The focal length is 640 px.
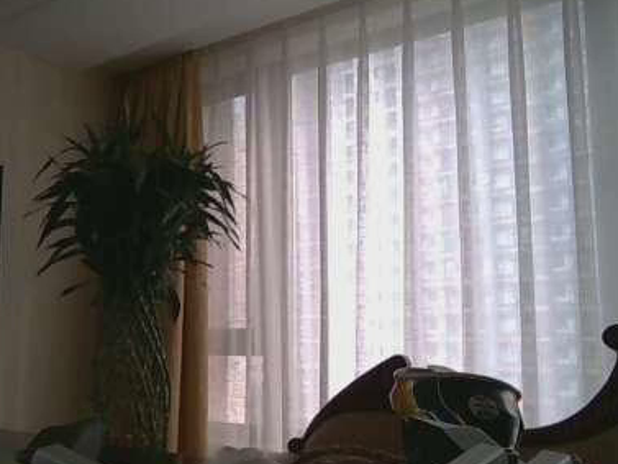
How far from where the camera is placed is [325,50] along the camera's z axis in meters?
2.728

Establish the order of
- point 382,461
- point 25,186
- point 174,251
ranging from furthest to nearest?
1. point 25,186
2. point 174,251
3. point 382,461

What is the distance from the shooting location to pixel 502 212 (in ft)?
7.457

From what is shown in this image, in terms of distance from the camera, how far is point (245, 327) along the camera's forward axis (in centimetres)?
273.8

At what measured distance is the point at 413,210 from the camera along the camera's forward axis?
2427 mm

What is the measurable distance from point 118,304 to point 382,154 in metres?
1.140

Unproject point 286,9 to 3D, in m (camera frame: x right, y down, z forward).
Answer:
(-0.095, -0.863, 2.564)

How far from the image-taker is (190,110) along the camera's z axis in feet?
9.514

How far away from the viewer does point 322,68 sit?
2.720 meters

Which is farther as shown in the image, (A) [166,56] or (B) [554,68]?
(A) [166,56]

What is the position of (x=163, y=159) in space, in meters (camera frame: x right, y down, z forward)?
(-0.482, -0.237, 2.096)

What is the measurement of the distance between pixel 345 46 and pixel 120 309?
4.565ft

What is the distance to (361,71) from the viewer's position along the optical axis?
8.622 ft

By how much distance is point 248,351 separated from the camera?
269.7 centimetres

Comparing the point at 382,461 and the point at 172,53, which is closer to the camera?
the point at 382,461

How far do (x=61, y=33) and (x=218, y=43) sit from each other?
0.715 m

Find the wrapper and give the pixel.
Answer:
[458,402]

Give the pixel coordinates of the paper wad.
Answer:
[245, 463]

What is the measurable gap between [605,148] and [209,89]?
66.13 inches
